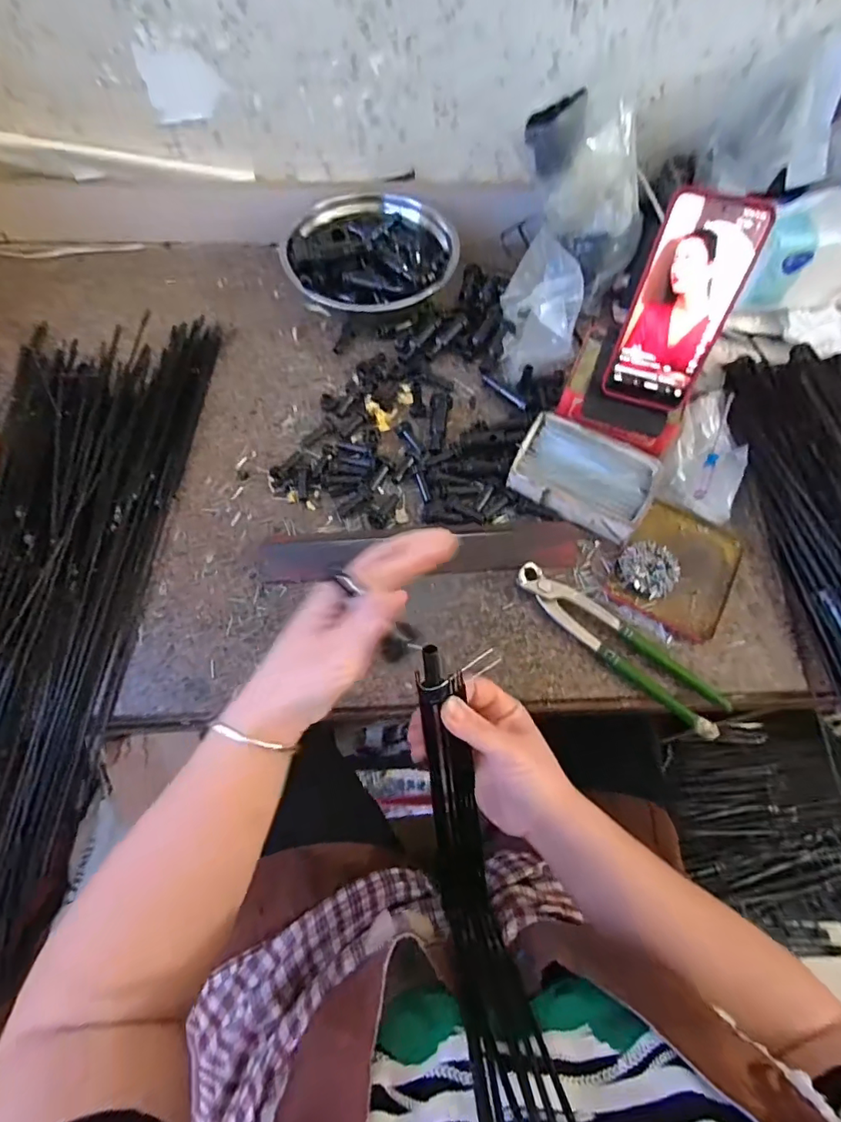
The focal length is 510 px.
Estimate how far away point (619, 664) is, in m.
0.430
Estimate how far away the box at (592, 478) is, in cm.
49.6
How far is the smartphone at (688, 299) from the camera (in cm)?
43.5
